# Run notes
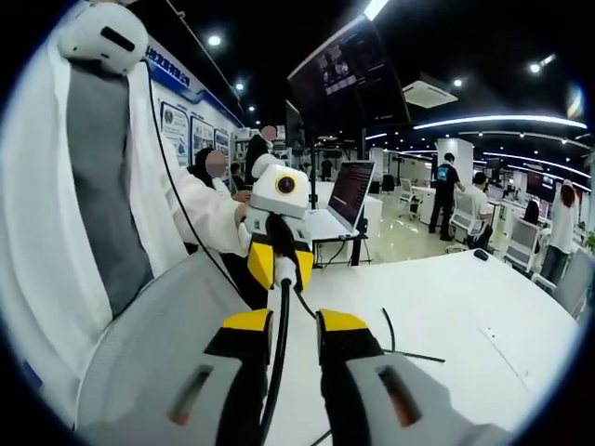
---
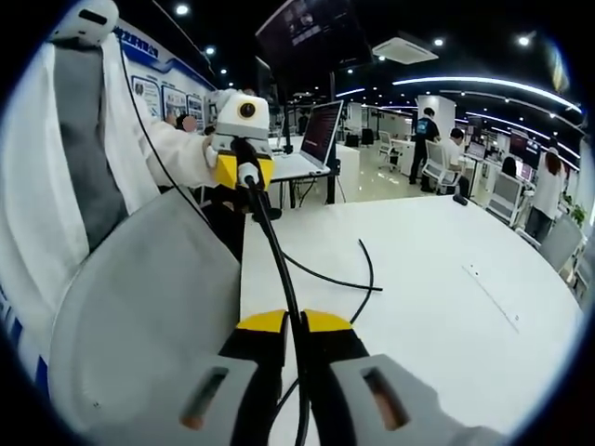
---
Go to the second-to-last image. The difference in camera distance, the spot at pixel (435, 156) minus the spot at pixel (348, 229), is 403 centimeters.
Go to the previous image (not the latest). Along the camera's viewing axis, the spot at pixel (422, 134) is 456 centimeters out.
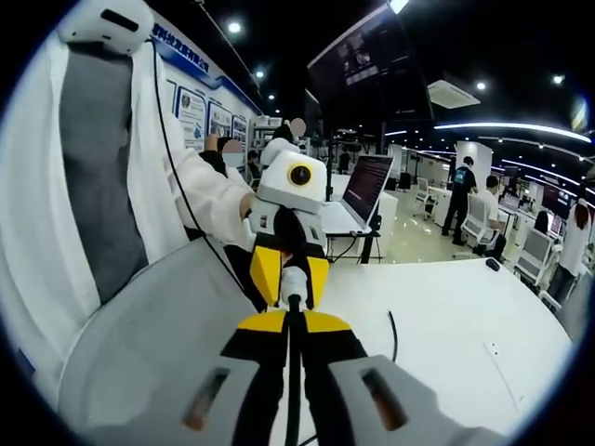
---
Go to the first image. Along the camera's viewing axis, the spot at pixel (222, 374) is 5 centimeters out.
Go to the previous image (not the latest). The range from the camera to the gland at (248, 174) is 19 centimeters.
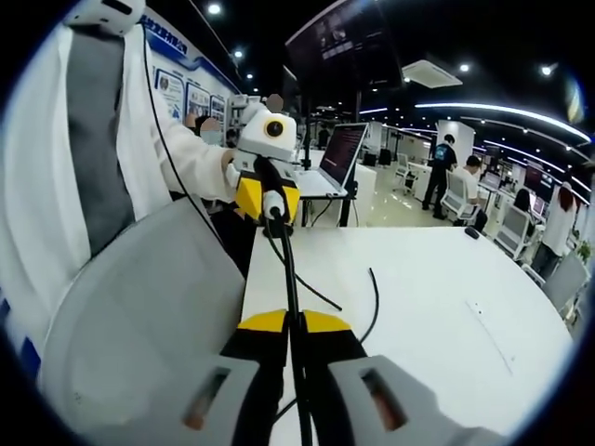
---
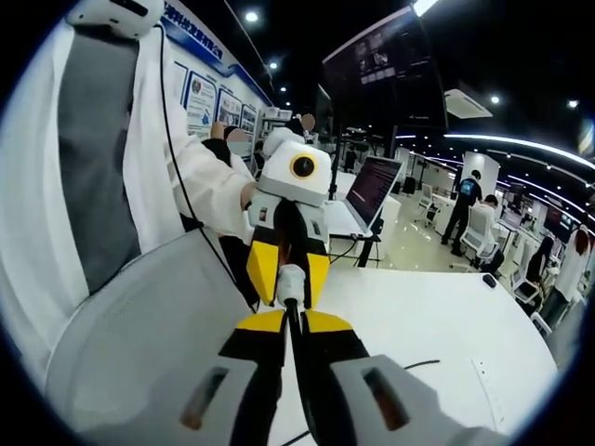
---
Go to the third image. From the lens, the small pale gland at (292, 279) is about 15 centimeters away.
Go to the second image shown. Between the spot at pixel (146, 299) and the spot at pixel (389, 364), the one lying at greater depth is the spot at pixel (146, 299).
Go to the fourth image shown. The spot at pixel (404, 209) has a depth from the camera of 312 centimeters.
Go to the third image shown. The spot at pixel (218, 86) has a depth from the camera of 225 centimeters.
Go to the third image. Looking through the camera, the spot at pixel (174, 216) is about 29 centimeters away.
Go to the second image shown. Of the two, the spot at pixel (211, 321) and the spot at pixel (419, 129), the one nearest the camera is the spot at pixel (211, 321).
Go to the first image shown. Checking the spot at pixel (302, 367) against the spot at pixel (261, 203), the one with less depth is the spot at pixel (261, 203).
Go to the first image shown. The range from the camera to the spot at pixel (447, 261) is 69 centimeters.
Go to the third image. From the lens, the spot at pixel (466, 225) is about 197 centimeters away.
